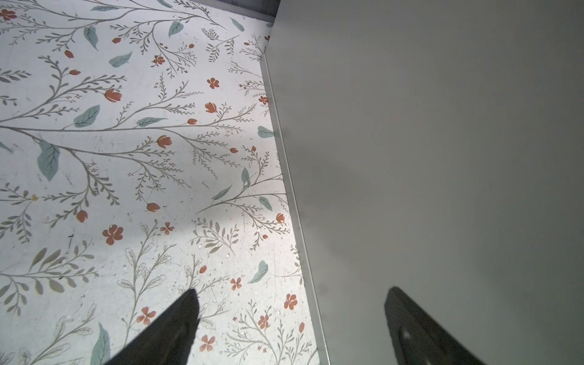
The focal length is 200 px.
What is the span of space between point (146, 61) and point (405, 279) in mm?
361

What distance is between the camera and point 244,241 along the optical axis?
9.63 inches

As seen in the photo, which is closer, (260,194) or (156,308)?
(156,308)

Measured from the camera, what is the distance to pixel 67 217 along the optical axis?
19.1cm

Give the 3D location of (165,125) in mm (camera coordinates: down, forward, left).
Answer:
(-66, 251, 155)

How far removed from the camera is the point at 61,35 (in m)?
0.24

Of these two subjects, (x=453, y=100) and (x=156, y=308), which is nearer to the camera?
(x=453, y=100)

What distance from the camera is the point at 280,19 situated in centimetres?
26.5

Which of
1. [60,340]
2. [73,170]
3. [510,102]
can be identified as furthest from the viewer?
[73,170]

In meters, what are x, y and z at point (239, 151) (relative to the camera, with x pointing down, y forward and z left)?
(-0.039, 0.278, 0.072)

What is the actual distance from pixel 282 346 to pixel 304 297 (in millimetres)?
52

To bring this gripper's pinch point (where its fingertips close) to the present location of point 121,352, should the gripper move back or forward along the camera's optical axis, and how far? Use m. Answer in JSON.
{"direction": "back", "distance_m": 0.032}

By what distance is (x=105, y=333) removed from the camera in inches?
6.99

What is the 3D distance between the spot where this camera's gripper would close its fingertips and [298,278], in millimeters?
173

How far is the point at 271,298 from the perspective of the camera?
0.24m

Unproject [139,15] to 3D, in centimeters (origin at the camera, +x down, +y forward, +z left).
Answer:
(-21.6, 28.2, 21.1)

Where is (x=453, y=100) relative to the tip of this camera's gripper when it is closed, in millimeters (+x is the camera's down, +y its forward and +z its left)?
(-90, 10, -83)

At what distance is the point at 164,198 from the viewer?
0.742 feet

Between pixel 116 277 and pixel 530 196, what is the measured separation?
29.3cm

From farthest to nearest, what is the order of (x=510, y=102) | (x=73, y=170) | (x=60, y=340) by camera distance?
(x=73, y=170) > (x=60, y=340) > (x=510, y=102)

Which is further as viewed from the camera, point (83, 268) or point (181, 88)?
point (181, 88)

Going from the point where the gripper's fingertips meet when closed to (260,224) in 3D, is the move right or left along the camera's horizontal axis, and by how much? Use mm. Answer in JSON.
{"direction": "left", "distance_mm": 39}

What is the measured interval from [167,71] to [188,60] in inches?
1.39

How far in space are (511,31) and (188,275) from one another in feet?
0.91

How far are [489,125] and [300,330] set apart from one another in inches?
9.78

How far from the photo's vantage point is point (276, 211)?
27.3 cm

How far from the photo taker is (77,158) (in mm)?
207
